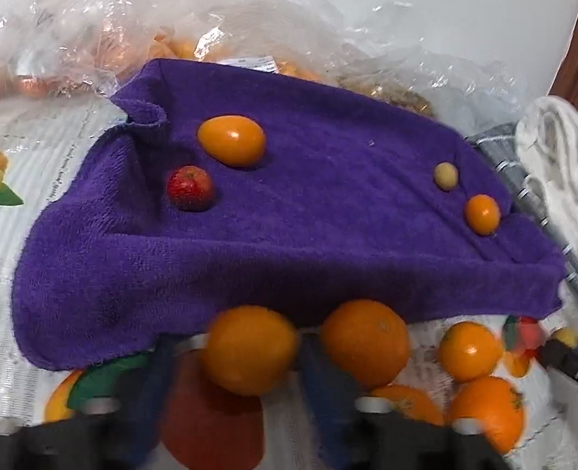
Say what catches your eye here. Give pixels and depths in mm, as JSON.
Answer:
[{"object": "oval orange fruit", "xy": [232, 140], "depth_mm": 189}, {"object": "little red fruit", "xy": [191, 188], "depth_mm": 158}]

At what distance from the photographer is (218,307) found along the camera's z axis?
0.402 feet

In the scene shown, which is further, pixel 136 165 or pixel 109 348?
pixel 136 165

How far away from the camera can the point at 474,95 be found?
1.153 ft

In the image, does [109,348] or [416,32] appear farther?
[416,32]

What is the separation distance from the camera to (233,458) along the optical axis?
0.098 metres

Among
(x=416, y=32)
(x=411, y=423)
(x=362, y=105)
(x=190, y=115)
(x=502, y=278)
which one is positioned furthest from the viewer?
(x=416, y=32)

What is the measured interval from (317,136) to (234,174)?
0.104m

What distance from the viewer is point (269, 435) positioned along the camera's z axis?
0.108 m

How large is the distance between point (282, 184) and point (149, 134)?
0.087 meters

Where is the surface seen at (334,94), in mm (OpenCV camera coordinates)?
(46, -129, 288)

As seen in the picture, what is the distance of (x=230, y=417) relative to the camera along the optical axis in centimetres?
10.8

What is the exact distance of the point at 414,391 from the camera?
112mm

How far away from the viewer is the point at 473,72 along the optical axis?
32.6cm

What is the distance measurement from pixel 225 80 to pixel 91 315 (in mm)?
220

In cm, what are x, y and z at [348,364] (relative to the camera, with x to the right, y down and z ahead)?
(2.3, 4.7, 11.5)

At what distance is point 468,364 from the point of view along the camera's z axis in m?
0.136

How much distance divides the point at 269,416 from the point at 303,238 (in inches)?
3.71
